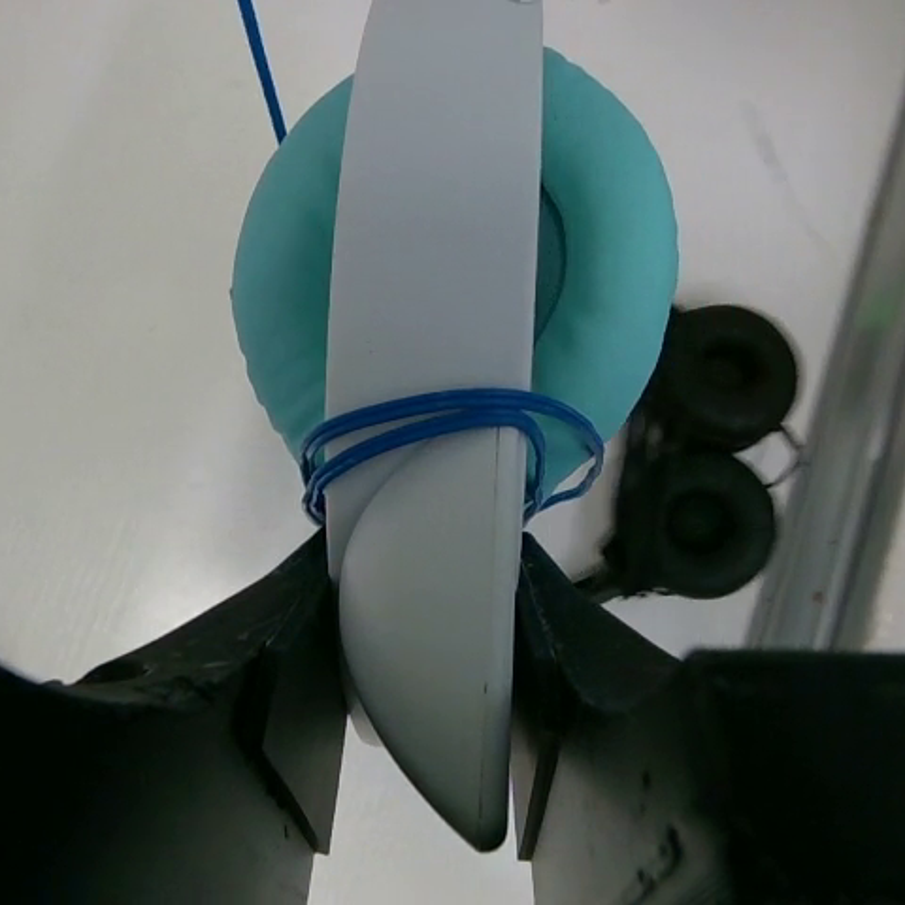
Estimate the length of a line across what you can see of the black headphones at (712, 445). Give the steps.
Real size ≈ 13.5 cm
Opposite edges: (668, 592), (754, 311)
Size in pixels = √((754 - 668)² + (592 - 311)²) = 294 px
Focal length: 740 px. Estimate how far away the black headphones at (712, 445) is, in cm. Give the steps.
Distance = focal length · real size / size in pixels = 740 · 13.5 / 294 = 34.0 cm
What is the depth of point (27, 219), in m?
0.314
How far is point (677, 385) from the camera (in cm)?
33.0
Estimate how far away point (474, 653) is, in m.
0.103
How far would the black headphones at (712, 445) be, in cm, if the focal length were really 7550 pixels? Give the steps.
Distance = focal length · real size / size in pixels = 7550 · 13.5 / 294 = 346.7 cm
